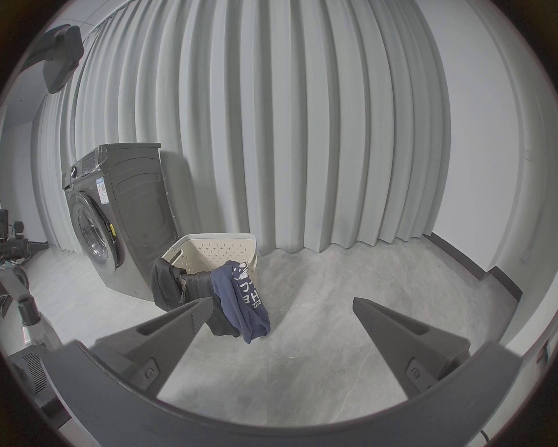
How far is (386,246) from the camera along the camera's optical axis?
1123 millimetres

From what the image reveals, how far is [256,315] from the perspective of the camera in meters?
0.481

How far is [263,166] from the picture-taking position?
85.3 cm

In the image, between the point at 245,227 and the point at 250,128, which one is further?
the point at 245,227

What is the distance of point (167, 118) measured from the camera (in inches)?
27.17

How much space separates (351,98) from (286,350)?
136.2 cm

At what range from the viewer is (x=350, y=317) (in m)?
0.607

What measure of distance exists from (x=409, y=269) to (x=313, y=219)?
0.786m

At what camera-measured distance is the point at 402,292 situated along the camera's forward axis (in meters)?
0.679

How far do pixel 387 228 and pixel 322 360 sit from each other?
1.073 meters

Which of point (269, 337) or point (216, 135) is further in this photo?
point (216, 135)

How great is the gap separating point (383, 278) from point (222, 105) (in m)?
1.403

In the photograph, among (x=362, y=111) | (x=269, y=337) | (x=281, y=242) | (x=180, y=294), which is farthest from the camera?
(x=281, y=242)

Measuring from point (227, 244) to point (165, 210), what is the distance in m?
0.472

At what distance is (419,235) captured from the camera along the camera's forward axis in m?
1.133

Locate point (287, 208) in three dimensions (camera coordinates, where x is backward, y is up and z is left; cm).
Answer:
(-96.8, 9.5, -5.0)

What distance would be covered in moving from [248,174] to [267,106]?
424mm

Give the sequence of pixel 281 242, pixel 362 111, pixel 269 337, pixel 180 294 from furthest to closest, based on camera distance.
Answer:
pixel 281 242 > pixel 362 111 > pixel 269 337 > pixel 180 294

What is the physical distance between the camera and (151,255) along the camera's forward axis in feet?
2.088

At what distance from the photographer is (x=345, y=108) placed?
30.12 inches

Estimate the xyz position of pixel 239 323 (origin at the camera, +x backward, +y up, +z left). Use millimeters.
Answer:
(-438, -330, 131)

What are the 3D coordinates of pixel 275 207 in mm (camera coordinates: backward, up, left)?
(-1019, 105, 26)

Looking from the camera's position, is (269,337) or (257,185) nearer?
(269,337)
